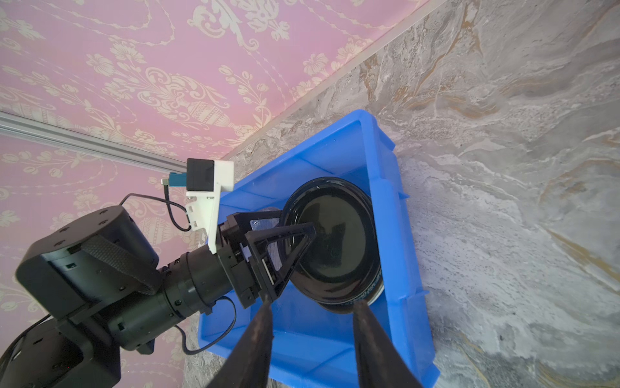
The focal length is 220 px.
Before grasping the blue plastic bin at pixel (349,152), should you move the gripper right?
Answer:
yep
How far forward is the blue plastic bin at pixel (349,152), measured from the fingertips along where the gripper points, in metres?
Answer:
0.210
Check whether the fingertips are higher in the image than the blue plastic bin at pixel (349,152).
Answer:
nope
